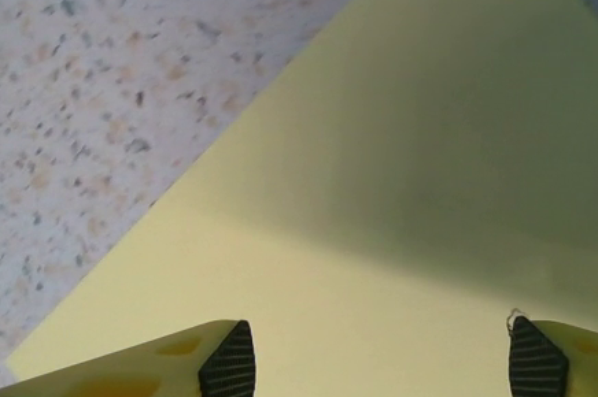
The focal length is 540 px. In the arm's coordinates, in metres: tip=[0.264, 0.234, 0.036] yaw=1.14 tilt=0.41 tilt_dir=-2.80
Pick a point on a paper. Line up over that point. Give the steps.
Paper: pixel (462, 158)
Where the gripper would land: (418, 284)
Offset right in the picture ≈ 0.010 m
Offset up in the picture ≈ 0.029 m
Picture right, in the arm's axes = (cos(yaw), sin(yaw)) = (cos(1.14), sin(1.14)) = (0.418, 0.909)
Picture up, in the arm's axes = (-sin(yaw), cos(yaw)) = (-0.909, 0.418)
Move = offset right × picture right + offset up × picture up = 0.010 × (0.418, 0.909) + 0.029 × (-0.909, 0.418) = (-0.022, 0.021) m
Goal = tip + move = (0.264, 0.234) + (-0.022, 0.021) = (0.242, 0.255) m
Distance to move = √((-0.022)² + 0.021²) = 0.030 m
Lined up before the move (within 0.02 m)? 0.030 ≥ 0.02, so no
